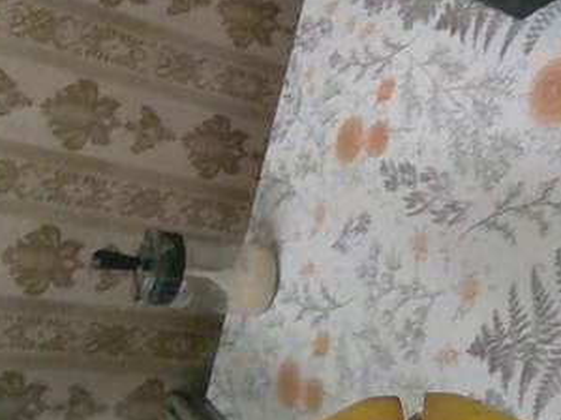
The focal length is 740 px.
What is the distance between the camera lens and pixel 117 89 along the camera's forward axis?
0.737 m

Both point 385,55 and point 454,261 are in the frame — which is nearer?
point 454,261

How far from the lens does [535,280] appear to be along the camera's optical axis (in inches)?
15.57

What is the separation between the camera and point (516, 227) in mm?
415

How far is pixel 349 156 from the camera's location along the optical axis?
590 mm

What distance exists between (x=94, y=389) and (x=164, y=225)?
174 mm

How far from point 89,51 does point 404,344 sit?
423mm

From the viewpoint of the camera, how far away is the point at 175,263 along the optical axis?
61.4 centimetres

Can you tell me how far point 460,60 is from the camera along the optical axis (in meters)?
0.484

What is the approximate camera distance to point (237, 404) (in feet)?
2.250

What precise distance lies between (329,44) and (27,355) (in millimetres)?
409

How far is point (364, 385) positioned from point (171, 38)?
410 millimetres

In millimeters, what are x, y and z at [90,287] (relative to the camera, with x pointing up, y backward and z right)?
(-74, -762, -181)

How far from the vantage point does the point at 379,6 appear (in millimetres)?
588

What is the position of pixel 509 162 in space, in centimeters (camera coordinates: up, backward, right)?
(2.9, -42.8, 13.8)

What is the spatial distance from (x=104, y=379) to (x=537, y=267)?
518 millimetres

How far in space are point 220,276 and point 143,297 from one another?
63 mm

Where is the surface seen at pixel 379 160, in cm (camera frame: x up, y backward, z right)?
(3.8, -55.0, 7.6)

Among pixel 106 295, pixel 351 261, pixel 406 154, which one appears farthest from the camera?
pixel 106 295

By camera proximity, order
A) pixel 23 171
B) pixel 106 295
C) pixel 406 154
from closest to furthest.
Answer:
1. pixel 406 154
2. pixel 23 171
3. pixel 106 295

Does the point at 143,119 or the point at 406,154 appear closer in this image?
the point at 406,154

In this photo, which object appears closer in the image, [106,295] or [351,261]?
[351,261]

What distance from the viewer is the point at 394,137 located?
537 mm
